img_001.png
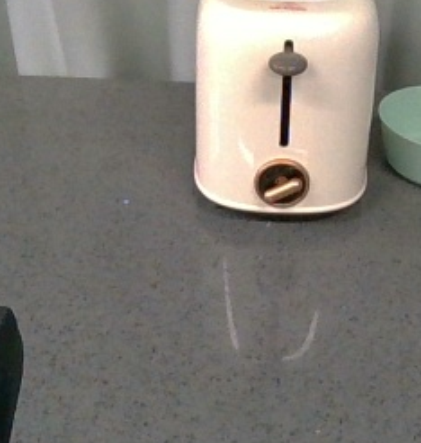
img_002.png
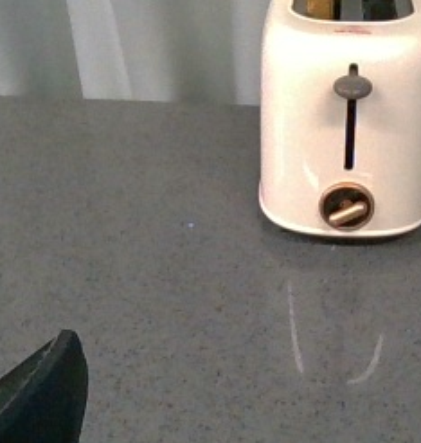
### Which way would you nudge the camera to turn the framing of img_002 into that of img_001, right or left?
right

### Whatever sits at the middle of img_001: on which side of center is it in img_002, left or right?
right

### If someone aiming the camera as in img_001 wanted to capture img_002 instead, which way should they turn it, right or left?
left

